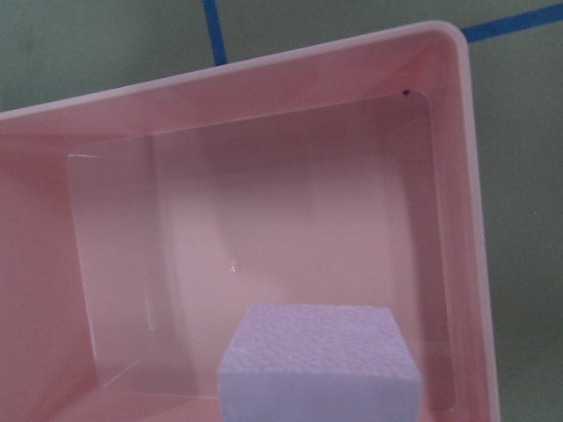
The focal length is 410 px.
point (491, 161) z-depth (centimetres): 25.9
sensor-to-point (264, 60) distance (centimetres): 19.1
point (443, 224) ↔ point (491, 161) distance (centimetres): 5.0
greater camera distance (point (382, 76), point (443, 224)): point (443, 224)
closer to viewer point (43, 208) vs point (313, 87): point (313, 87)
